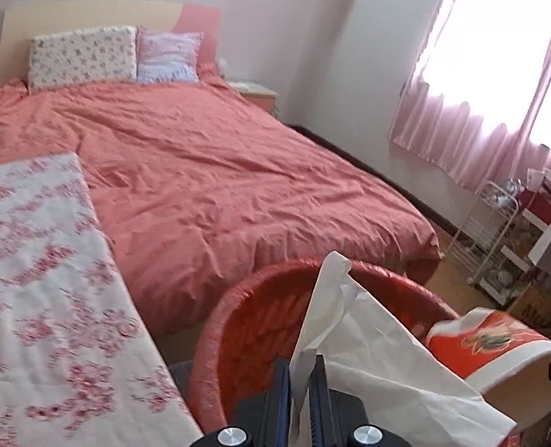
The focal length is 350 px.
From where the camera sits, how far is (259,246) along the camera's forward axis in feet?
2.518

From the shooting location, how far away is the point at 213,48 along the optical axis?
2.327 meters

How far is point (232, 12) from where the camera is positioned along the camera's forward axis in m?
2.352

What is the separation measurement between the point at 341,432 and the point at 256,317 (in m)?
0.243

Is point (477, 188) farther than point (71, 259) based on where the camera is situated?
Yes

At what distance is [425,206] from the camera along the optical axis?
247.2 centimetres

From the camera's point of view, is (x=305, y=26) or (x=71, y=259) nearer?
(x=71, y=259)

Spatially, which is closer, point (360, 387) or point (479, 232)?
point (360, 387)

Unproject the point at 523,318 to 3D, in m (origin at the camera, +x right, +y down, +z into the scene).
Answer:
(1.266, 0.438, 1.436)

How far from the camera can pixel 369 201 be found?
1151 millimetres

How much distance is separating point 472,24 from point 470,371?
103.17 inches

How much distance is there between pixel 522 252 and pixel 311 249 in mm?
1484

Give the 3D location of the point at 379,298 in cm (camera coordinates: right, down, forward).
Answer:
(11.0, 7.7, 35.5)

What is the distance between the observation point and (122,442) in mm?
149

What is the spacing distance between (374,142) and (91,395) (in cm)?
284.4

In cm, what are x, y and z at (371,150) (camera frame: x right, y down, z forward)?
(77.0, -61.3, 278.2)

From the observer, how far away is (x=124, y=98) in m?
1.625

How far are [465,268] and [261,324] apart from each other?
6.626ft

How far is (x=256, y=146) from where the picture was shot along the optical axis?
1360 mm

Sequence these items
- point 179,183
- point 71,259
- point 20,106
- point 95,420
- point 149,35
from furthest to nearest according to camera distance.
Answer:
1. point 149,35
2. point 20,106
3. point 179,183
4. point 71,259
5. point 95,420

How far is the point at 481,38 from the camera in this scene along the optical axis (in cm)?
187.4

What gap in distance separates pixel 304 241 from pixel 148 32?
6.364 ft

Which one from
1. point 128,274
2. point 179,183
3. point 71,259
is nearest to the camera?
point 71,259
